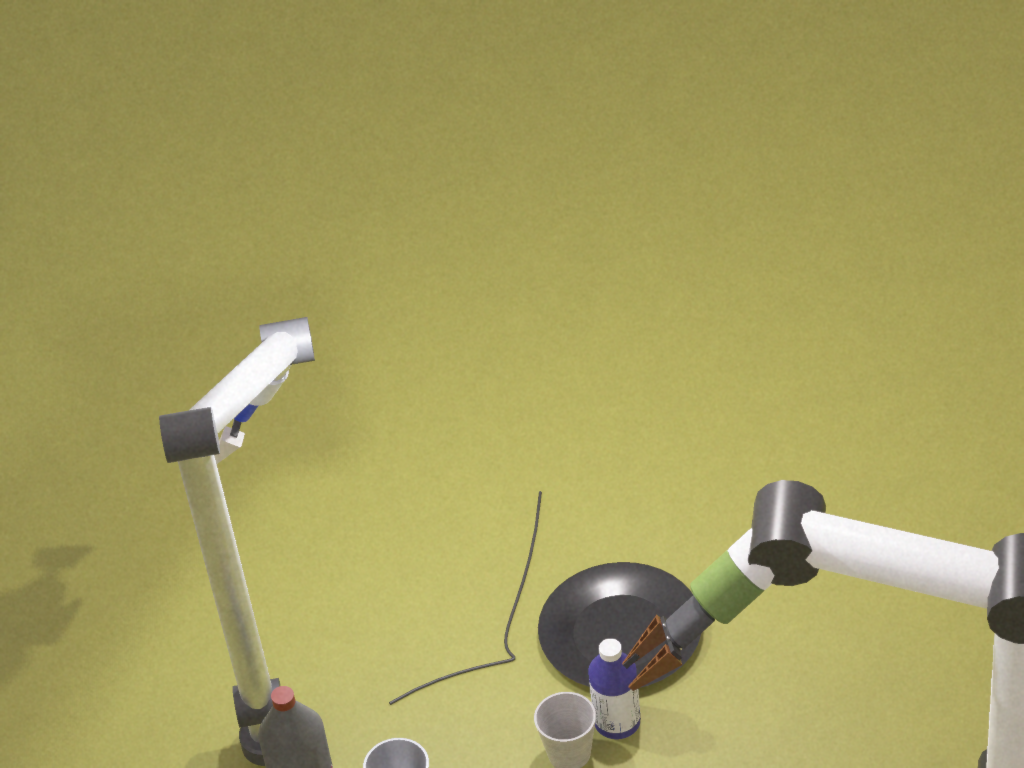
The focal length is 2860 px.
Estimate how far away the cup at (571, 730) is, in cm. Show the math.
True span ≈ 7.7 cm
Edge pixels: (538, 730), (593, 730)
Span in pixels = 593 − 538 = 55 px
Distance = focal length × true span ÷ span in pixels = 2860 × 7.7 ÷ 55 = 400.4 cm
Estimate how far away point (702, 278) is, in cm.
466.6
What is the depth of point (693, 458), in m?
4.393
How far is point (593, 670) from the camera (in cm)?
396.5
